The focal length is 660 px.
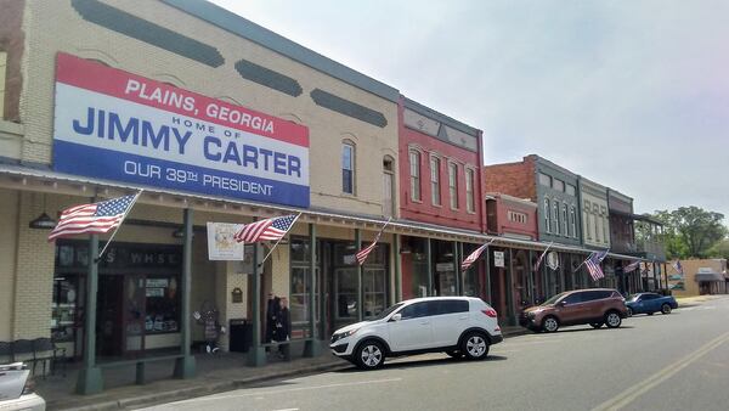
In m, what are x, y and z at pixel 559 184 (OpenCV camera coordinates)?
(12.69, -1.38, 42.78)

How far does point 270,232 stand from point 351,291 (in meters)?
8.95

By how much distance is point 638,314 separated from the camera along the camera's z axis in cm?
3972

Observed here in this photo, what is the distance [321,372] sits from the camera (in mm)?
15289

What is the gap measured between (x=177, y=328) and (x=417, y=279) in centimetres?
1127

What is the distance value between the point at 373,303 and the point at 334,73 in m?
8.39

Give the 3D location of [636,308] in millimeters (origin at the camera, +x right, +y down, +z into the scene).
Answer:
(15480, 5852, 37469)

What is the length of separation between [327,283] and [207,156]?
7.11 metres

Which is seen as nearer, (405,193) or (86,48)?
(86,48)

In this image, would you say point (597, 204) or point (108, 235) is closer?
point (108, 235)

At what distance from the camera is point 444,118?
1155 inches

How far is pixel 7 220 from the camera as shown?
1323 cm

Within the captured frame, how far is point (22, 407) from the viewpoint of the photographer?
20.3 feet

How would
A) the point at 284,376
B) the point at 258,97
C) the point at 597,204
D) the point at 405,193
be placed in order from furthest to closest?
the point at 597,204
the point at 405,193
the point at 258,97
the point at 284,376

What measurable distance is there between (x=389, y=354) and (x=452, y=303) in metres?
2.12

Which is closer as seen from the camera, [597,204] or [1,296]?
[1,296]

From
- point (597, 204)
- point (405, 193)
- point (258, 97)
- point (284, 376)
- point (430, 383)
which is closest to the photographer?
point (430, 383)

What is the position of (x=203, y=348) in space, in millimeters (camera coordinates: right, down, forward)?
(-4443, 3940, 18141)

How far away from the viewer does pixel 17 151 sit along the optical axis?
13.4 m

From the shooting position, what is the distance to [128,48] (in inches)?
627

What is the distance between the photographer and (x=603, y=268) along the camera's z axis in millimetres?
46750

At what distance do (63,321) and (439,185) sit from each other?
1729 cm

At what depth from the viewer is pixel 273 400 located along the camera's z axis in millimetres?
10867
